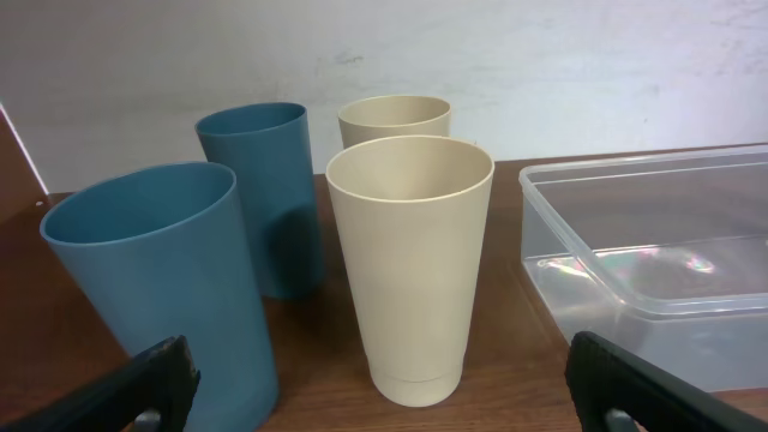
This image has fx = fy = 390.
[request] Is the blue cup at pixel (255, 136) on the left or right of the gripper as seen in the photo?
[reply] Left
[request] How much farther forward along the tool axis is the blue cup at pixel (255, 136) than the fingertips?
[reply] Approx. 20.8 cm
